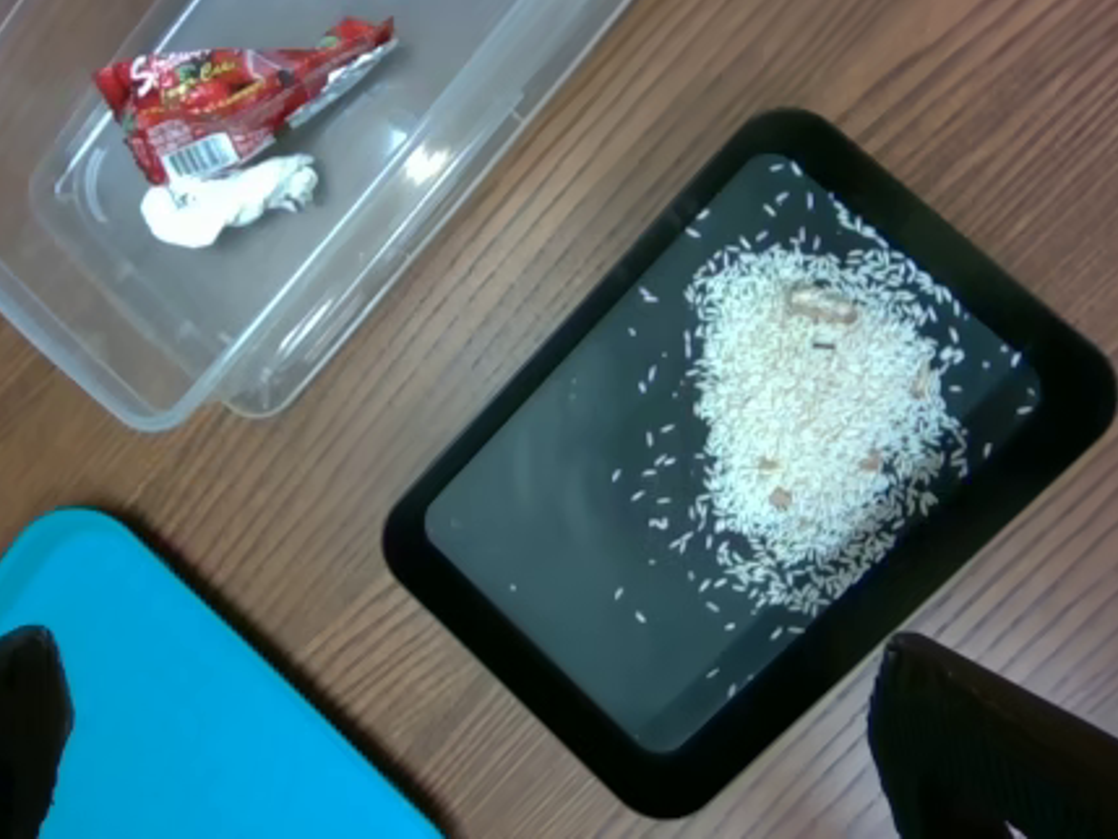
The real-world width of the black tray at (509, 577) is close to 0.200 m.
The longest side of the black tray at (509, 577) is approximately 0.293 m.
The scene depth at the black tray at (509, 577) is 0.418 m.
